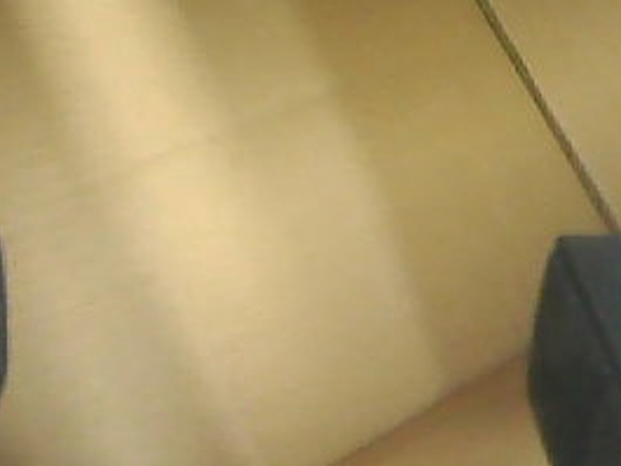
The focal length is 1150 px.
Distance, pixel (8, 410) to pixel (97, 406), in m? Just the number.
0.030
Would you say pixel (190, 326) sits under 0.7 meters away from the camera?
yes
Estimate the distance from the camera to pixel (55, 296). (in m) Just the number.
0.373
Guess how far pixel (130, 300) is from the lens. (in m) Just the number.
0.384
From the camera, how far is pixel (97, 406), in m? Just the number.
0.371
How far is pixel (71, 237) from where the picture was taken, in m? Just the number.
0.380
